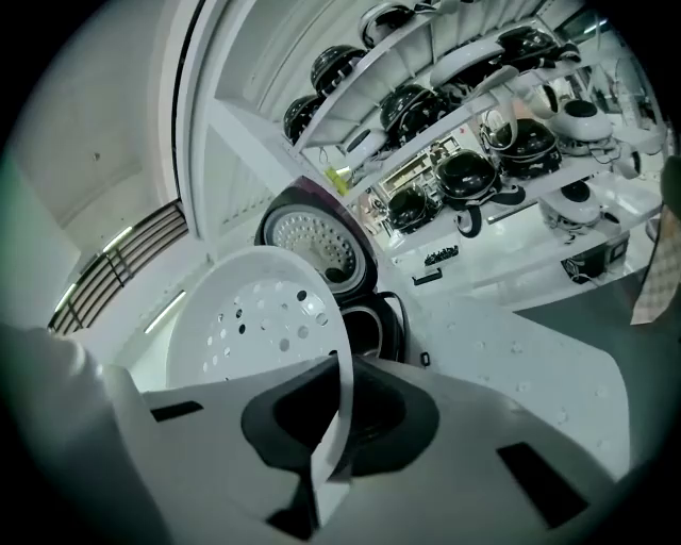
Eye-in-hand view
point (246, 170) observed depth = 201 centimeters.
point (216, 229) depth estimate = 240 centimeters.
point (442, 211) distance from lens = 88 centimeters.
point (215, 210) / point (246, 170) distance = 77 centimeters.
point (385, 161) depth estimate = 66 centimeters.
